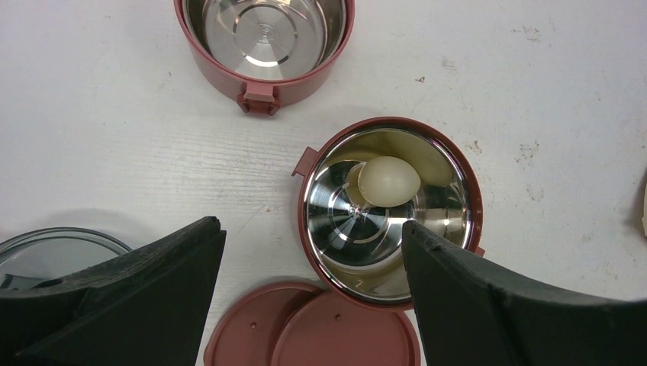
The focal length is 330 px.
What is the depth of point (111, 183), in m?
0.295
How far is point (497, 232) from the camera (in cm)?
36.6
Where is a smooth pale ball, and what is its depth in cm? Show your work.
Position in the image: (389, 178)
Endpoints: (358, 181), (420, 181)
Span in pixels = 420 - 358 = 62 px
Physical span: about 5.9 cm
Distance from the camera = focal length * physical span / span in pixels = 330 * 5.9 / 62 = 31.4 cm
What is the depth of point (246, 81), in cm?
26.0
